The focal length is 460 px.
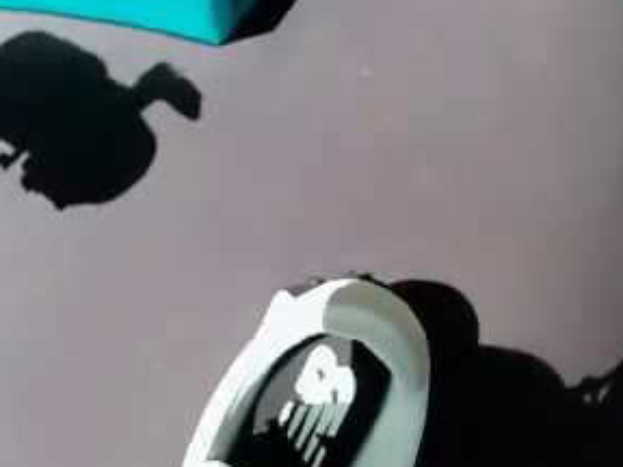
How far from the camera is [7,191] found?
0.944 ft

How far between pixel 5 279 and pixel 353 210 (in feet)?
0.800

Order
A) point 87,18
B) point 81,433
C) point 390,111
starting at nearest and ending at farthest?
point 81,433, point 390,111, point 87,18

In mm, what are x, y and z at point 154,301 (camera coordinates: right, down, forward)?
(-96, 39, 264)

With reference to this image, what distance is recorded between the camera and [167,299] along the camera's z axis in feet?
0.869

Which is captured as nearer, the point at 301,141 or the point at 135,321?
the point at 135,321

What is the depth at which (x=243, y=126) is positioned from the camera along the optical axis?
0.983 ft

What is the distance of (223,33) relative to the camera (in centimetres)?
31.2

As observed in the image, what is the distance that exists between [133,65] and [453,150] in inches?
9.52

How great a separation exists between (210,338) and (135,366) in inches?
2.01

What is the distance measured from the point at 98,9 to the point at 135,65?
70mm

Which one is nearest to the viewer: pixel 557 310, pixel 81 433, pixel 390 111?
pixel 81 433

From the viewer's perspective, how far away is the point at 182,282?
268 mm

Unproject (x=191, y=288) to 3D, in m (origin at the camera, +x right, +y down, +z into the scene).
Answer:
(-0.072, 0.032, 0.267)

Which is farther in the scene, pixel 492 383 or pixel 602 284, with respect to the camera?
pixel 602 284

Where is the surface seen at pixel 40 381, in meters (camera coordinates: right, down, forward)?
(-0.178, 0.090, 0.248)

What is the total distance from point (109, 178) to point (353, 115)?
6.68 inches

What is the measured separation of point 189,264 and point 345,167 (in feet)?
0.378

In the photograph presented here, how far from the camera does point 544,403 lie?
0.249m

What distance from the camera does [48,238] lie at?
10.88 inches

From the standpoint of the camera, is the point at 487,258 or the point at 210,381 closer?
the point at 210,381

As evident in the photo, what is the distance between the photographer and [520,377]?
0.834 feet

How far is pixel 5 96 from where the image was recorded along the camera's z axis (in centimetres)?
31.4
